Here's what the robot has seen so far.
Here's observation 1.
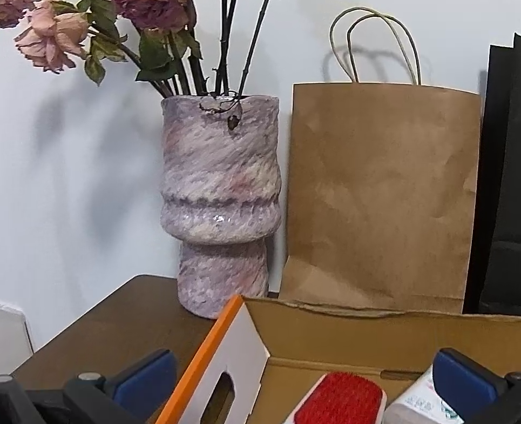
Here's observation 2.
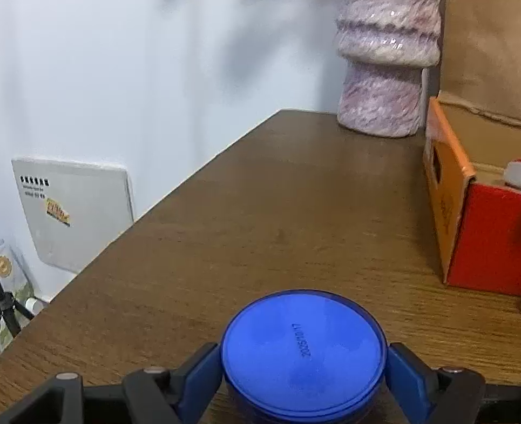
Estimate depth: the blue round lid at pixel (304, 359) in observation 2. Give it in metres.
The distance between the lens and the blue round lid at pixel (304, 359) in observation 2 is 0.137 metres.

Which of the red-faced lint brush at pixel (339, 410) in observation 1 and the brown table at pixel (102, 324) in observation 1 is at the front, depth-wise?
In the depth comparison of the red-faced lint brush at pixel (339, 410) in observation 1 and the brown table at pixel (102, 324) in observation 1, the closer one is the red-faced lint brush.

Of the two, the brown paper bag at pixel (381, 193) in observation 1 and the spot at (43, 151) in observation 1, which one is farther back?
Of the brown paper bag at pixel (381, 193) in observation 1 and the spot at (43, 151) in observation 1, the more distant from the viewpoint is the spot at (43, 151) in observation 1.

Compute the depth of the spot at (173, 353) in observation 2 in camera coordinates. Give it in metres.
The camera is separated from the spot at (173, 353) in observation 2 by 0.186 metres.

